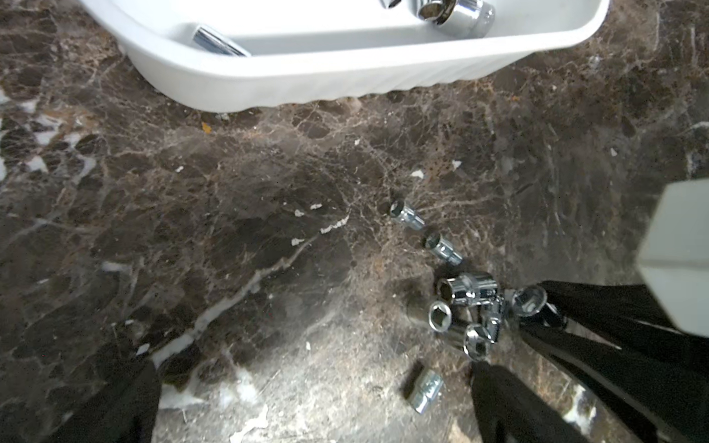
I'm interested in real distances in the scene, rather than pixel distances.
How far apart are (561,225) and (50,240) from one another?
0.28m

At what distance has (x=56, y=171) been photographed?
4.86 inches

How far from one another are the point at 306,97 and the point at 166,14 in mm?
75

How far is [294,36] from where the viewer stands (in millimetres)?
166

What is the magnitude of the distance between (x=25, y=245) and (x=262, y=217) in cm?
9.1

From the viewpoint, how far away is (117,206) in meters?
0.13

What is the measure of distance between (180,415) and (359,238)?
0.11 m

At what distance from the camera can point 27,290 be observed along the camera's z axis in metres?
0.12

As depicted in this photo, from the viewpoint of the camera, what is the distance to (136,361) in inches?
5.16

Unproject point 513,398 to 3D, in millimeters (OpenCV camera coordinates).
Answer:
(38, 40, 90)

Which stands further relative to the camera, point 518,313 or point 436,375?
point 518,313

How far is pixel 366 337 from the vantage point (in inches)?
6.86

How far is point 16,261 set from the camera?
0.383 ft

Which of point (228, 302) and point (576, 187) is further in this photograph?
point (576, 187)

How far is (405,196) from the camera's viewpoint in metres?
0.19

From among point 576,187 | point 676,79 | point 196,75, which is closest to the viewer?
point 196,75

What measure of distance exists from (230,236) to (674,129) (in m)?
0.37

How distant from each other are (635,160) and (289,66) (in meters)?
0.30

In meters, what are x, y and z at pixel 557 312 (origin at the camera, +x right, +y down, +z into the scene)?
(0.107, 0.044, 0.196)

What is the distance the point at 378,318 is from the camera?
0.18 metres

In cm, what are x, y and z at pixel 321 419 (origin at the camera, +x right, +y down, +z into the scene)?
(-1.6, 8.3, 16.1)

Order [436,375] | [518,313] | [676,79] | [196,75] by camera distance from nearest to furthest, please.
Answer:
[196,75] < [436,375] < [518,313] < [676,79]
